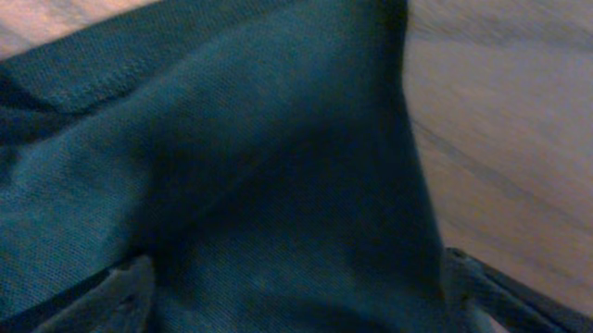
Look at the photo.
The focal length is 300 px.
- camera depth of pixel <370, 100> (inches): 4.1
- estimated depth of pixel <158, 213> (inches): 4.0
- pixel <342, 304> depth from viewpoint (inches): 4.3
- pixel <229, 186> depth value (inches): 4.1
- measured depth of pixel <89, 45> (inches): 3.7
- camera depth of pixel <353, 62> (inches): 4.0
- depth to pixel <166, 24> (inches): 3.8
